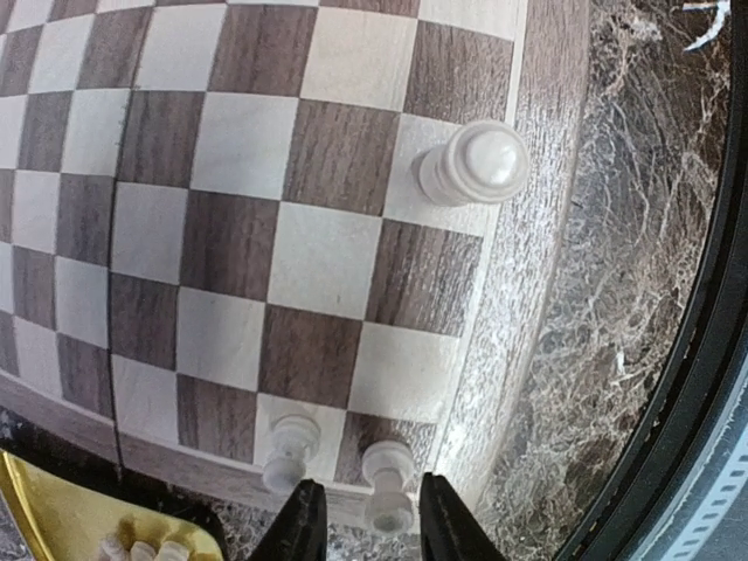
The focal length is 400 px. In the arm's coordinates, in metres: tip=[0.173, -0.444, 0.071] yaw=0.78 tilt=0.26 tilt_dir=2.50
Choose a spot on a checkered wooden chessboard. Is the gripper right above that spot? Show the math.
Checkered wooden chessboard: at (222, 236)
Where the gripper would land: (373, 494)
Offset right in the picture: about -0.046 m
Offset up in the picture: about 0.063 m
Picture right, in the arm's axes = (cos(yaw), sin(yaw)) = (cos(0.78), sin(0.78)) = (0.711, 0.703)
Picture up, in the arm's axes = (-sin(yaw), cos(yaw)) = (-0.703, 0.711)
Move = offset right * picture right + offset up * picture up = -0.046 * (0.711, 0.703) + 0.063 * (-0.703, 0.711) = (-0.077, 0.012) m
Target = tip + move = (0.173, -0.444) + (-0.077, 0.012) = (0.096, -0.432) m
Distance to move = sqrt((-0.077)^2 + 0.012^2) = 0.078 m
Lined up (within 0.02 m)? 0.078 >= 0.02, so no
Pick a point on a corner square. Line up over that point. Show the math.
Corner square: at (362, 49)
Where the gripper would land: (373, 494)
Offset right in the picture: about -0.002 m
Offset up in the picture: about 0.117 m
Picture right, in the arm's axes = (cos(yaw), sin(yaw)) = (cos(0.78), sin(0.78)) = (0.711, 0.703)
Picture up, in the arm's axes = (-sin(yaw), cos(yaw)) = (-0.703, 0.711)
Move = offset right * picture right + offset up * picture up = -0.002 * (0.711, 0.703) + 0.117 * (-0.703, 0.711) = (-0.084, 0.082) m
Target = tip + move = (0.173, -0.444) + (-0.084, 0.082) = (0.089, -0.362) m
Distance to move = sqrt((-0.084)^2 + 0.082^2) = 0.117 m
Lined up already (within 0.02 m)? 0.117 >= 0.02, so no
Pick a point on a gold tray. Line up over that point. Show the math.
Gold tray: at (63, 519)
Where the gripper would land: (373, 494)
Offset right in the picture: about -0.206 m
Offset up in the picture: about -0.110 m
Picture right, in the arm's axes = (cos(yaw), sin(yaw)) = (cos(0.78), sin(0.78)) = (0.711, 0.703)
Picture up, in the arm's axes = (-sin(yaw), cos(yaw)) = (-0.703, 0.711)
Move = offset right * picture right + offset up * picture up = -0.206 * (0.711, 0.703) + (-0.110) * (-0.703, 0.711) = (-0.069, -0.223) m
Target = tip + move = (0.173, -0.444) + (-0.069, -0.223) = (0.104, -0.667) m
Distance to move = sqrt((-0.069)^2 + (-0.223)^2) = 0.233 m
Lined up already (within 0.02 m)? 0.233 >= 0.02, so no
